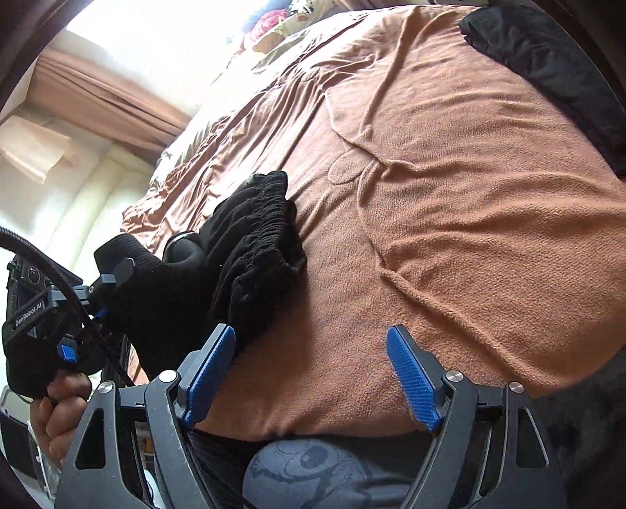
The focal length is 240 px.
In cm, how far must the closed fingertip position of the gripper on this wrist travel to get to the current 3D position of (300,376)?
7.8

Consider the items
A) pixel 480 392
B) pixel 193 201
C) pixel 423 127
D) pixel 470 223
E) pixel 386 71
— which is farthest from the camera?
pixel 193 201

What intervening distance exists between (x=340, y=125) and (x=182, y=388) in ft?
1.072

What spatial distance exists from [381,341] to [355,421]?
0.196 ft

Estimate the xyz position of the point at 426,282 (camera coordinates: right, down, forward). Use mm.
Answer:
(79, 11, 155)

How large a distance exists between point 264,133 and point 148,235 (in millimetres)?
789

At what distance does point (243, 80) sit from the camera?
1.039 meters

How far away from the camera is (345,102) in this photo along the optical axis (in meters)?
0.322

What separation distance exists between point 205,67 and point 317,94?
4.569 ft

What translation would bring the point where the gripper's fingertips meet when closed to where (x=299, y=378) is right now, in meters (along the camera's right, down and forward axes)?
(-0.009, 0.053, 0.058)

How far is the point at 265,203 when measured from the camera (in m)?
0.259

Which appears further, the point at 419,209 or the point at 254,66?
the point at 254,66

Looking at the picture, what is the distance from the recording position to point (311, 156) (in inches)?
12.04

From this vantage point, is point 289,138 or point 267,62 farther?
point 267,62

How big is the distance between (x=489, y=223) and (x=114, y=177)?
210.4 cm

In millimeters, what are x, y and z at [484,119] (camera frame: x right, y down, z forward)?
(171, -143, 164)

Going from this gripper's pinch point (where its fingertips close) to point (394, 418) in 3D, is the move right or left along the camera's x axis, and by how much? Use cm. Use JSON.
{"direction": "right", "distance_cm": 5.3}

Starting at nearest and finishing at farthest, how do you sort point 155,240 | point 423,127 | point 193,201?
point 423,127 → point 193,201 → point 155,240

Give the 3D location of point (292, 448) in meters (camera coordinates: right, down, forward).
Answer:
(-0.014, 0.149, 0.165)

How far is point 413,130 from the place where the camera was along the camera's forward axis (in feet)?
0.690

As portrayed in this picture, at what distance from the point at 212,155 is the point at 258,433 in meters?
0.791

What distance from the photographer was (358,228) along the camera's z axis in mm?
209

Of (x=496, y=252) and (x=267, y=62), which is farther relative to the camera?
(x=267, y=62)

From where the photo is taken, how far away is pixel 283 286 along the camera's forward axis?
210mm

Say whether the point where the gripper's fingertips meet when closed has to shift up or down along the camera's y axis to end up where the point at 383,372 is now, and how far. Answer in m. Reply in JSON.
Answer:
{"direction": "down", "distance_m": 0.032}

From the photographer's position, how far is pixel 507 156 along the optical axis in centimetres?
14.4

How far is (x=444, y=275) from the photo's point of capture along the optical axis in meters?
0.149
